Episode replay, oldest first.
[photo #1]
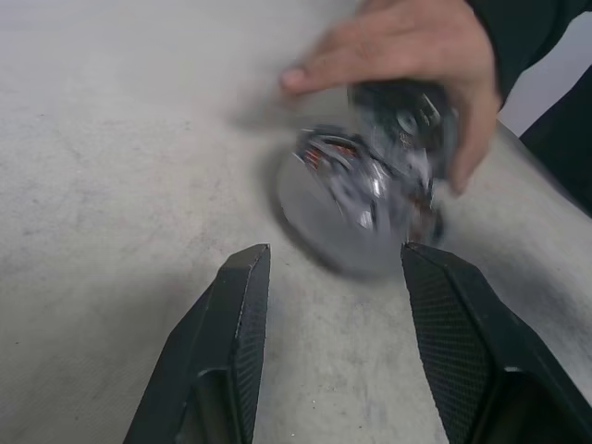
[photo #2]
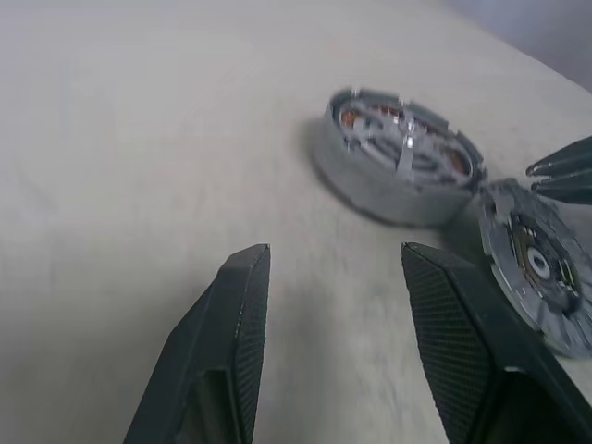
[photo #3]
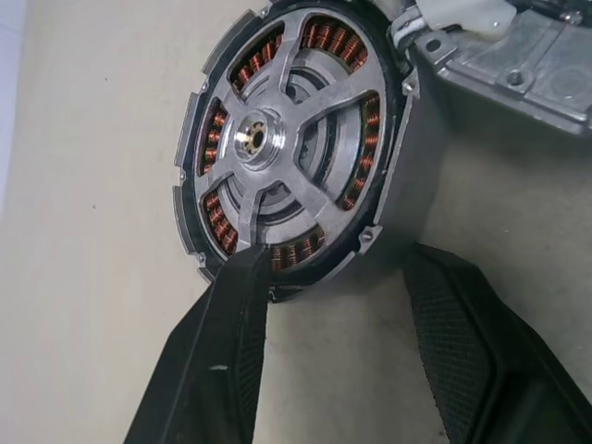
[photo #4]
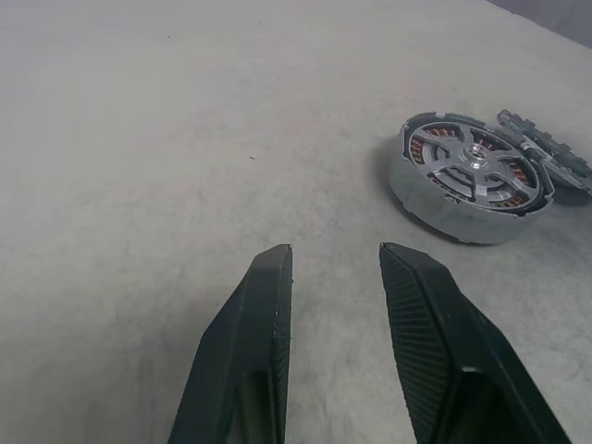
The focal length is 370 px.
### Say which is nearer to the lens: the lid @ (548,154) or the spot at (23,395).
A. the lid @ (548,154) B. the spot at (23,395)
B.

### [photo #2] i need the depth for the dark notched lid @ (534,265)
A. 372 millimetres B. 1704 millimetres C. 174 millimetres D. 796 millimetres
C.

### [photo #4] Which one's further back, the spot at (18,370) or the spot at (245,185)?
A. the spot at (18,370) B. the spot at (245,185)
B.

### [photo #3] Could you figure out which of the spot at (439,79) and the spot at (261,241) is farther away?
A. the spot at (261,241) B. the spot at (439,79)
A.

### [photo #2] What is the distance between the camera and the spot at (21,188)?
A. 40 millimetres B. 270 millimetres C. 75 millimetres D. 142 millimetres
D.

